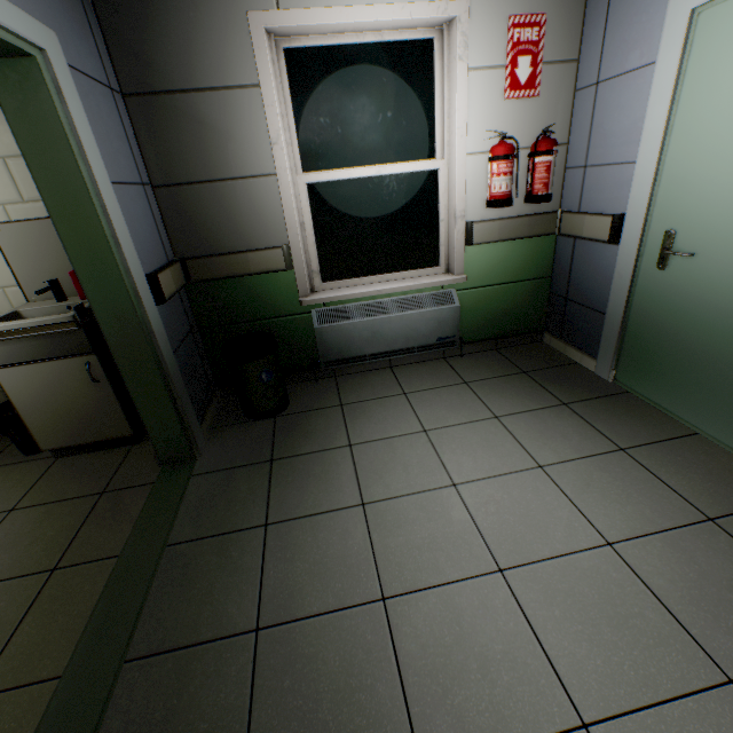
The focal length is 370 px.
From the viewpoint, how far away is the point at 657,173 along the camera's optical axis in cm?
212

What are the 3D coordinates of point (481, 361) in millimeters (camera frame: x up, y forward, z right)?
(45, 3217, 1010)

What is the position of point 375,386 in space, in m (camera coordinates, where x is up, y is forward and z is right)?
(-0.16, 3.01, 0.07)

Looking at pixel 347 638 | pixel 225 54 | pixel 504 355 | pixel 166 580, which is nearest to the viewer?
pixel 347 638

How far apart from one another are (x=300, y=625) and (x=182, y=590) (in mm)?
573

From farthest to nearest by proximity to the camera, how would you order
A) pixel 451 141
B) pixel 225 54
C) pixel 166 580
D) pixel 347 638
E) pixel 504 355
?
pixel 504 355 → pixel 451 141 → pixel 225 54 → pixel 166 580 → pixel 347 638

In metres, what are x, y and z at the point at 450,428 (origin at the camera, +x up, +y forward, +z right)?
(-0.41, 2.41, 0.55)

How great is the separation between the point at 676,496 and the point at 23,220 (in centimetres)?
408

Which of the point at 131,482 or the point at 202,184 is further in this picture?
the point at 202,184

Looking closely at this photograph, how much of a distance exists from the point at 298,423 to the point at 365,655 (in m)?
1.56

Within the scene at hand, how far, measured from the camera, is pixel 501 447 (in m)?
2.20

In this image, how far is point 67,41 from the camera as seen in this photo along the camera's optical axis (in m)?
1.71

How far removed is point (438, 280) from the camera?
9.71 feet

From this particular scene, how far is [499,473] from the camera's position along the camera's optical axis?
2014mm

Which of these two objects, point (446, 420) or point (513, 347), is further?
point (513, 347)

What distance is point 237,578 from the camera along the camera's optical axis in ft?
5.29

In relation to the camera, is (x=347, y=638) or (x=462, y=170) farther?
(x=462, y=170)

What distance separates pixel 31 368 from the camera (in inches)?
87.4

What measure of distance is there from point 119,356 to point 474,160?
106 inches

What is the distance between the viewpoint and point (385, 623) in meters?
1.39

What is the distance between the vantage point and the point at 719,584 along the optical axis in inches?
54.9

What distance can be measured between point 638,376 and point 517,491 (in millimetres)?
1341

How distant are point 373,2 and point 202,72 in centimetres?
112
